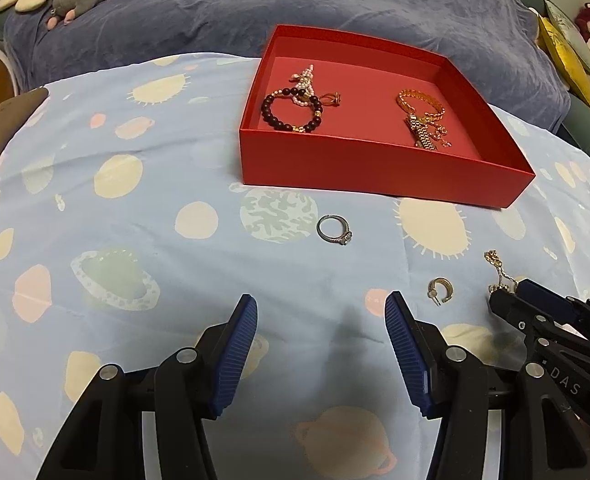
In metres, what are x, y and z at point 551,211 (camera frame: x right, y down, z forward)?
(0.301, -0.031, 0.228)

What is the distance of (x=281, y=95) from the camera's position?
0.857 feet

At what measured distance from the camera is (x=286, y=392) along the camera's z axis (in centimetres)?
12.9

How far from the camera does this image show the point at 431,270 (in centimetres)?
17.5

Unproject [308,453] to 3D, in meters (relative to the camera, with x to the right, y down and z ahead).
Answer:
(0.004, 0.106, 0.111)

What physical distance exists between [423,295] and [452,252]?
4.7cm

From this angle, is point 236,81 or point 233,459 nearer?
point 233,459

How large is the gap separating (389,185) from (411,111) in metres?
0.14

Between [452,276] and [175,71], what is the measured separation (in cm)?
35.8

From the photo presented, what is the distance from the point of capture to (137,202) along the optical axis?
0.18m

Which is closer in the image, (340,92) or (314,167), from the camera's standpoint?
(314,167)

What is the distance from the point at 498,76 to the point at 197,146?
957 mm

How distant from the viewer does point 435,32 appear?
595 mm

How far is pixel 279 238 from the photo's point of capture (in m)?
0.18

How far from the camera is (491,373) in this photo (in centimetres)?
6.5

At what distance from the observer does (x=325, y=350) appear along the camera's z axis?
142 mm

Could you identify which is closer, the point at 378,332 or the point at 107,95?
the point at 378,332
